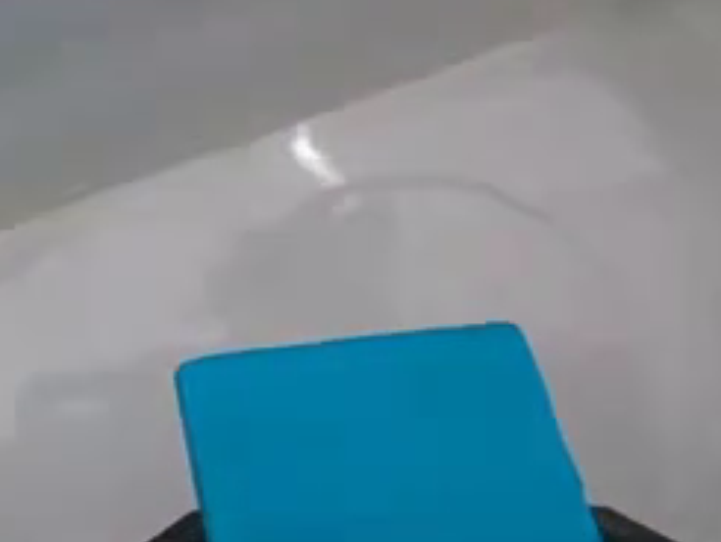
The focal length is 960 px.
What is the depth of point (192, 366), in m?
0.10
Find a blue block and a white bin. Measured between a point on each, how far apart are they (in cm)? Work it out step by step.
Blue block: at (386, 475), depth ~ 10.0 cm
White bin: at (601, 98), depth ~ 17.2 cm
Difference across the image ~ 7.6 cm
Depth difference = 17.2 - 10.0 = 7.2 cm
Total distance = sqrt(difference across the image**2 + depth difference**2) = sqrt(7.6**2 + 7.2**2) = 10.5 cm
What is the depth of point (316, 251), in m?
0.17
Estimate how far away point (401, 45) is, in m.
0.16
